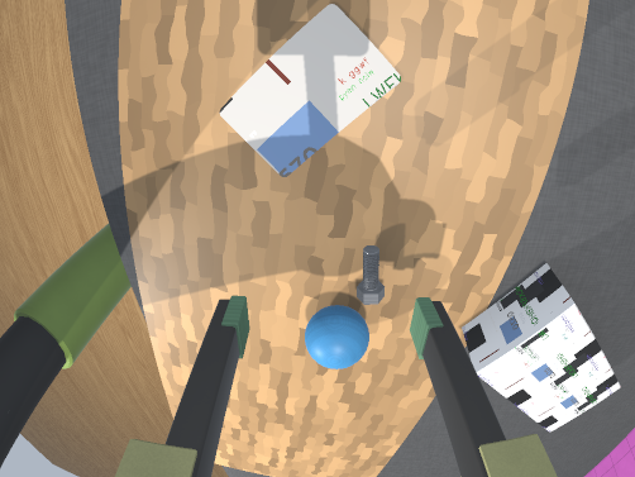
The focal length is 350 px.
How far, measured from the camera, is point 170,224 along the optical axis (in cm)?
22.0

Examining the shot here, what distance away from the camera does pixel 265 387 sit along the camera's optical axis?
0.973 ft

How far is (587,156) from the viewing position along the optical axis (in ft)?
0.549

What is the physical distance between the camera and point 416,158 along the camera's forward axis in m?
0.184

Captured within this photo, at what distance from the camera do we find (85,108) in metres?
0.183

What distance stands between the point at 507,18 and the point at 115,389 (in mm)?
2352

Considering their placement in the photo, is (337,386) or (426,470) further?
(426,470)

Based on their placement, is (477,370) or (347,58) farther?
(477,370)

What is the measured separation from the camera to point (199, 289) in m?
0.245

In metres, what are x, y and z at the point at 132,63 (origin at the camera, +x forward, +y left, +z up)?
(0.168, 0.108, 0.103)

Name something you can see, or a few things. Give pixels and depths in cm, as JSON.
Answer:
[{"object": "box", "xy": [540, 352], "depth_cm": 18.7}, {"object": "card", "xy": [309, 90], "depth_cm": 17.1}, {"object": "ball", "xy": [337, 337], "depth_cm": 20.5}, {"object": "bolt", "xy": [371, 272], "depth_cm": 20.9}]

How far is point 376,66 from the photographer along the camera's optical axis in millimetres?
161

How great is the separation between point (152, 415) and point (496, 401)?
7.285ft

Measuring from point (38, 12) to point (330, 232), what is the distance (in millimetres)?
1376

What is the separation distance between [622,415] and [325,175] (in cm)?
50.1

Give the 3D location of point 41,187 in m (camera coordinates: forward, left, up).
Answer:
(1.115, 1.130, 0.216)

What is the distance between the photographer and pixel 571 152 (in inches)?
6.63

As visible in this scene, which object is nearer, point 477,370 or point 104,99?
point 104,99
